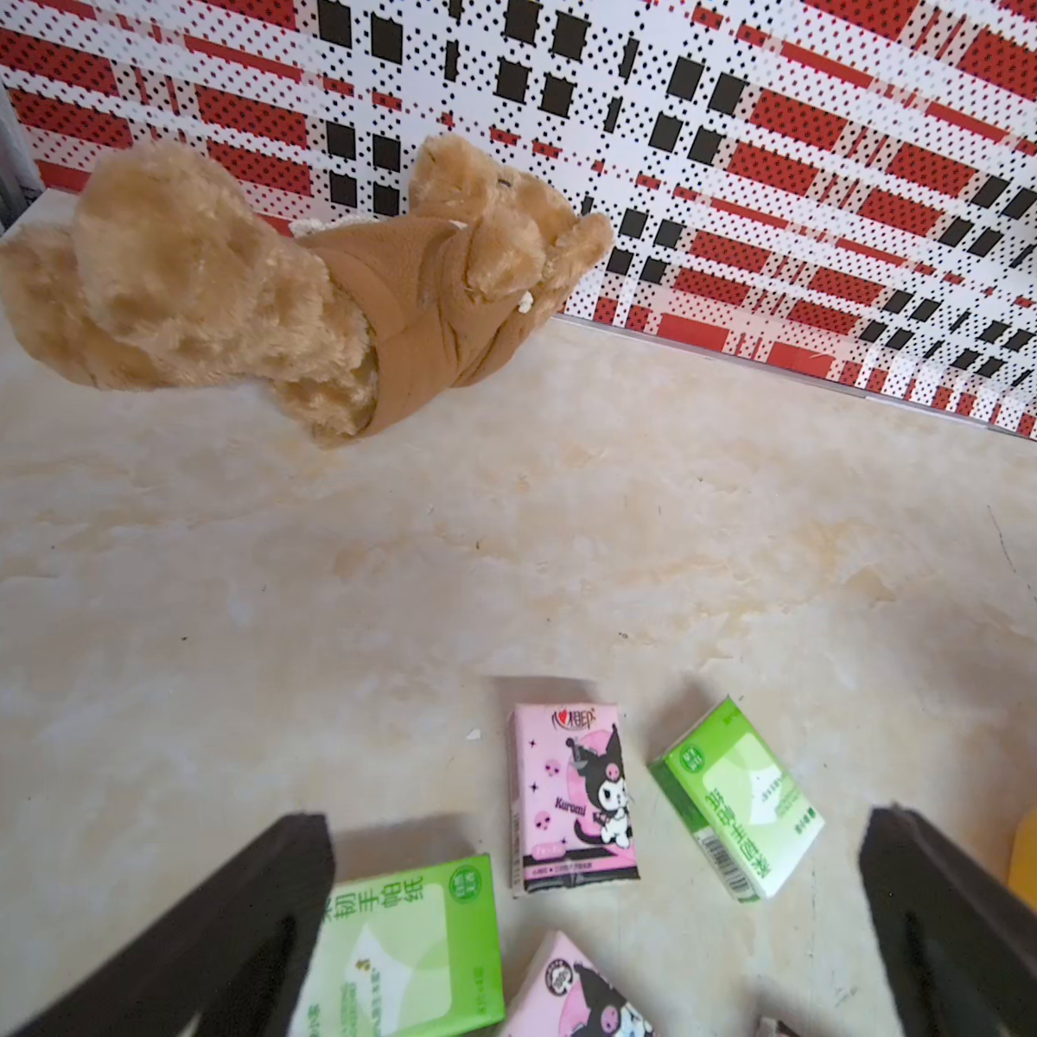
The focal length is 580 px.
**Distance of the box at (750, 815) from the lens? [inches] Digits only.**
10.9

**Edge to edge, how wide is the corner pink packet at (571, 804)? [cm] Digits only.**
5.3

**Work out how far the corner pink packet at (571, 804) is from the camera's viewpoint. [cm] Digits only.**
25.7

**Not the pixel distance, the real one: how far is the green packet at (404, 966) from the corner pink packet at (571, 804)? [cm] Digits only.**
8.2

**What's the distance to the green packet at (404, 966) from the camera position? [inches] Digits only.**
8.3

